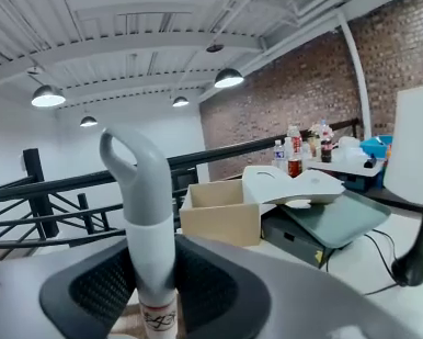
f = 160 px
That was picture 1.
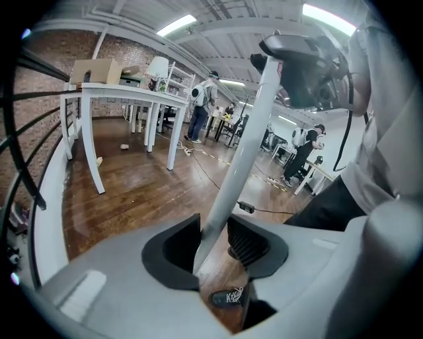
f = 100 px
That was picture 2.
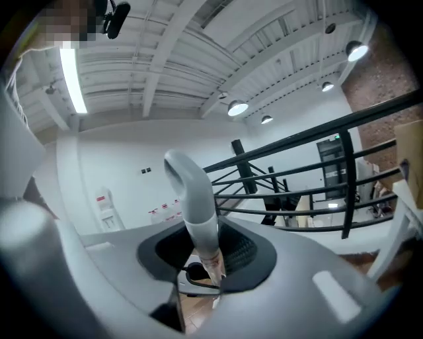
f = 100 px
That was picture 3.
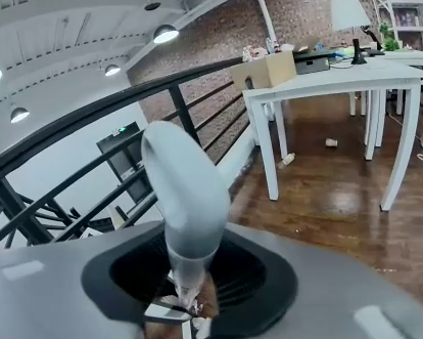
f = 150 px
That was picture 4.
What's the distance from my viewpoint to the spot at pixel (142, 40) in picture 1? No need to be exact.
I'd estimate 209 cm.
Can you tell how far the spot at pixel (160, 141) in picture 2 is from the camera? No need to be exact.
Roughly 178 cm from the viewpoint.
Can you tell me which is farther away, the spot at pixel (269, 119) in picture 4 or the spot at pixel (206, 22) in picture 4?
I'd go with the spot at pixel (206, 22) in picture 4.
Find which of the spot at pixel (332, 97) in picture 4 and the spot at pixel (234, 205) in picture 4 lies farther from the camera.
The spot at pixel (332, 97) in picture 4 is farther.
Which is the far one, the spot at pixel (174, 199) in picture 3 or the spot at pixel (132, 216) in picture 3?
the spot at pixel (174, 199) in picture 3
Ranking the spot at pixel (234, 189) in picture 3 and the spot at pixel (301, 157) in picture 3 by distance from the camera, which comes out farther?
The spot at pixel (301, 157) in picture 3.
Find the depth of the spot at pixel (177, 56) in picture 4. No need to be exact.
Estimated at 368 cm.
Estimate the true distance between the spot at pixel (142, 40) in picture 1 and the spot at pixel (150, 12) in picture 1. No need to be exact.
Roughly 88 cm.
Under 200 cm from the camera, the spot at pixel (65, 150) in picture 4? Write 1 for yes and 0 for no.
0
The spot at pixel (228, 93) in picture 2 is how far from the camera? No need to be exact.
Depth: 507 cm.
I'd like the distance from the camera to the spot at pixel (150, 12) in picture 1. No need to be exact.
Its depth is about 137 cm.
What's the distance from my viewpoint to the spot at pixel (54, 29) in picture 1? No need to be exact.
It's 111 cm away.
